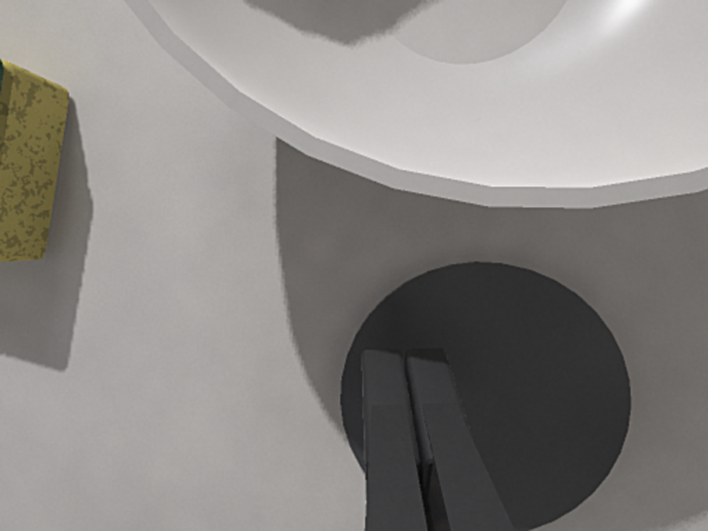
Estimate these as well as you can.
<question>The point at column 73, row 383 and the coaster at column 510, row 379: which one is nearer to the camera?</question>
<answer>The coaster at column 510, row 379.</answer>
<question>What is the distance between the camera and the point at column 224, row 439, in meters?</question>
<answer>0.136 m.</answer>
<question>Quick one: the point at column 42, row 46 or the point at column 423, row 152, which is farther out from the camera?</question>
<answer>The point at column 42, row 46.</answer>
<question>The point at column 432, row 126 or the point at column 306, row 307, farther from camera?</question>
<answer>The point at column 306, row 307.</answer>
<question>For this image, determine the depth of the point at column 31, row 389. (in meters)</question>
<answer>0.142 m.</answer>
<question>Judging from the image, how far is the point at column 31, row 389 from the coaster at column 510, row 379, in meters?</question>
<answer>0.181 m.</answer>
